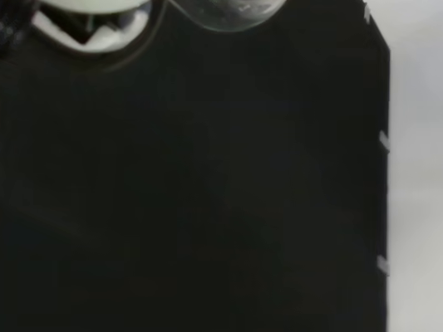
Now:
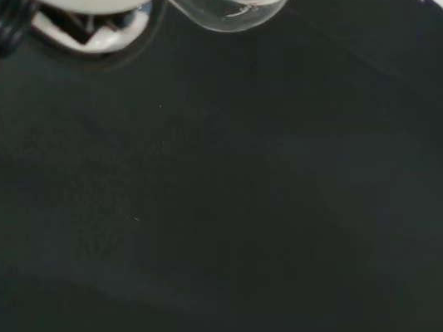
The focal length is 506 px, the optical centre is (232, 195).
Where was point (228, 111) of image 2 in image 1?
[175, 68]
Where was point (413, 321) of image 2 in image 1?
[272, 304]
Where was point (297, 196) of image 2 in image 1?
[212, 168]
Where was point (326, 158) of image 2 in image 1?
[247, 141]
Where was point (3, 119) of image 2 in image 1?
out of view
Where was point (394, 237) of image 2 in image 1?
[279, 229]
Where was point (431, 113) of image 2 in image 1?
[342, 129]
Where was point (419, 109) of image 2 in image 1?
[333, 122]
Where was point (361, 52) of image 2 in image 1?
[304, 52]
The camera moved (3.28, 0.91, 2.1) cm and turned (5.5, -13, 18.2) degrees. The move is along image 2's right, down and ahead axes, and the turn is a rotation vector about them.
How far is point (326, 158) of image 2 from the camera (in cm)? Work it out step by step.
Match in image 1: (247, 141)
Lens distortion: small
With the camera's turn undone = (247, 141) rotated by (-5.5, 13, -18.2) degrees = (352, 168)
Parallax in x = 352 − 326 = 26 px
Pixels from centre = 352 − 232 = 120 px
Depth = (focal length × move right − pixels from centre × move ahead) / parallax = (506 × 3.28 − 120 × 2.1) / 26 = (1659.68 − 252) / 26 = 1407.68 / 26 = 54.1 cm
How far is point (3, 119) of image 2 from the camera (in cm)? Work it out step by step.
Match in image 1: out of view, so can't triangulate
Depth ≈ 34.3 cm
